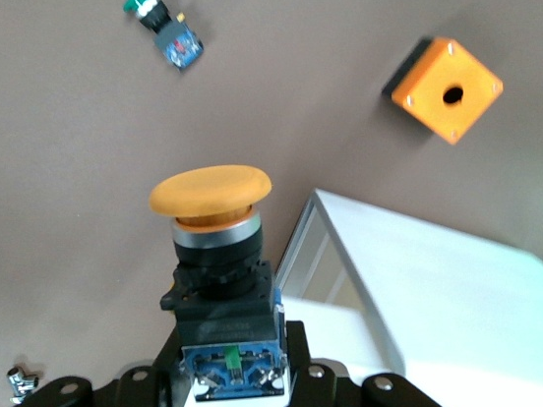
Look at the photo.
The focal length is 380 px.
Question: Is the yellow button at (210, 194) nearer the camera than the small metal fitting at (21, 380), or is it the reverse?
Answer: the yellow button

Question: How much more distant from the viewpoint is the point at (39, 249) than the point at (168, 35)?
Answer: 13 centimetres

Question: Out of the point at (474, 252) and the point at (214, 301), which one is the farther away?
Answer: the point at (474, 252)

